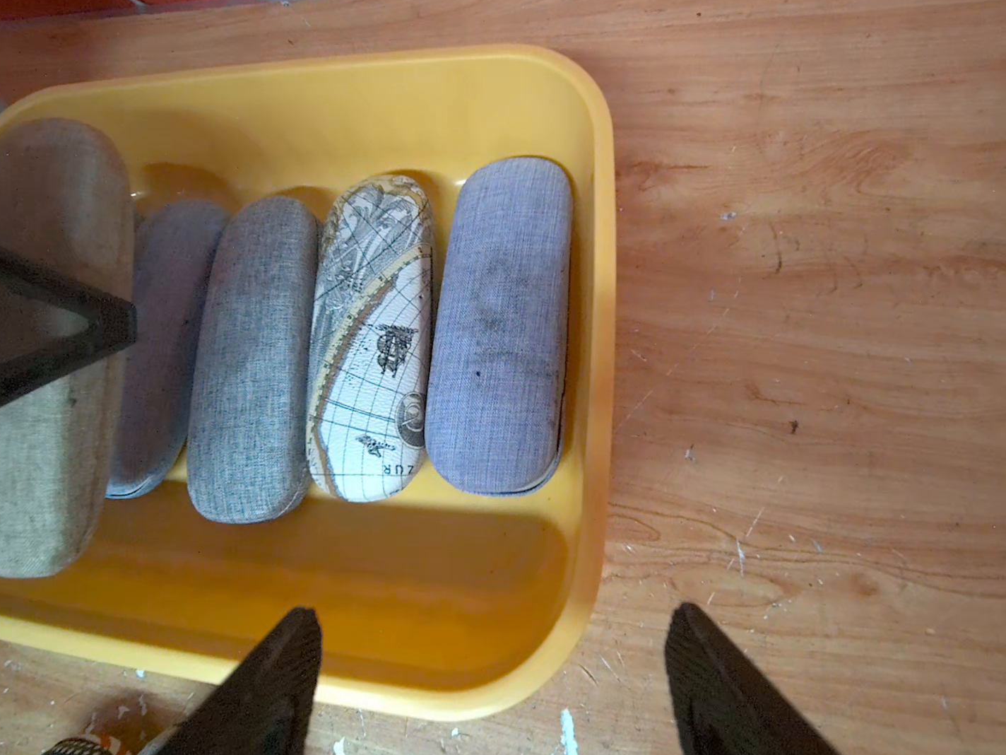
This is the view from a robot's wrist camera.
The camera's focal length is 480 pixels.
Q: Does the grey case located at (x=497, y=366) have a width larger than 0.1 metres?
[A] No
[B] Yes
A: [A] No
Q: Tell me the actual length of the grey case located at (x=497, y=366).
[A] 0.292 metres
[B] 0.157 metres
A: [B] 0.157 metres
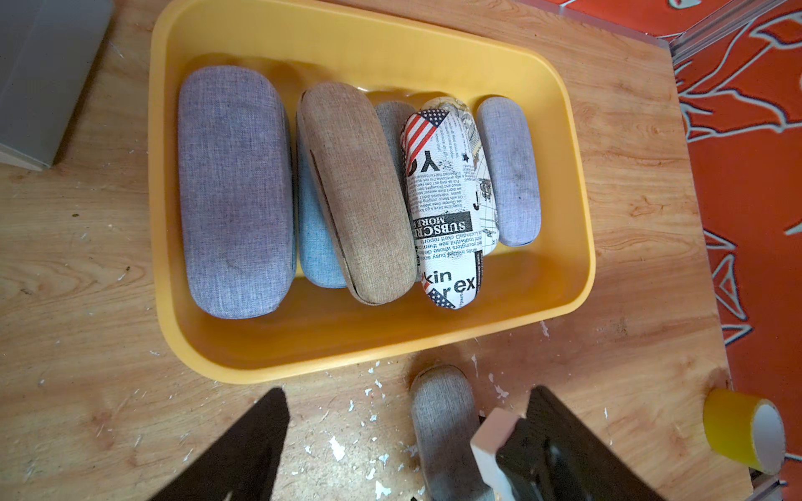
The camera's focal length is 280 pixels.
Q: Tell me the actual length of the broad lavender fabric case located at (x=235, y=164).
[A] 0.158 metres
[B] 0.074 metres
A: [A] 0.158 metres
